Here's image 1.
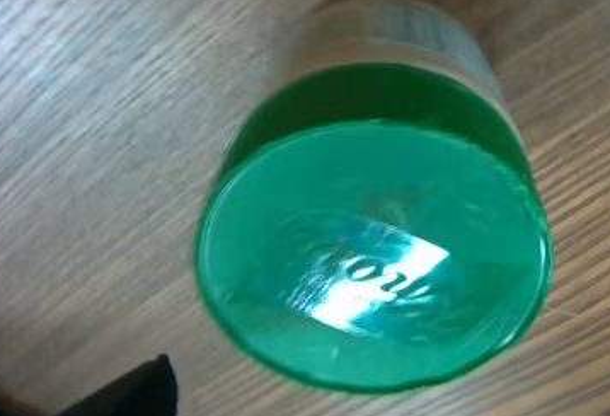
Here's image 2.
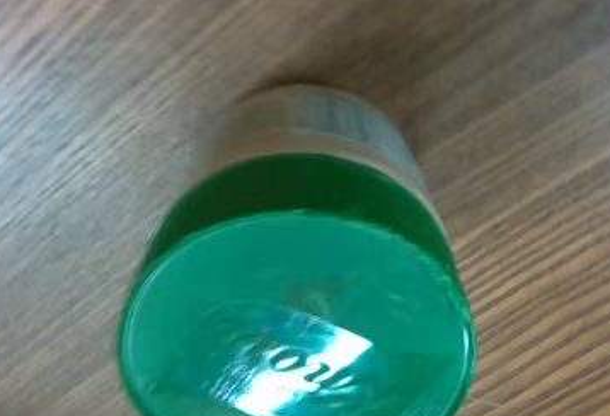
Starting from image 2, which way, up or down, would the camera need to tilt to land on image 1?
down
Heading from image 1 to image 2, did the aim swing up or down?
up
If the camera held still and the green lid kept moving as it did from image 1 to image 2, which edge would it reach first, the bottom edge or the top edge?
the bottom edge
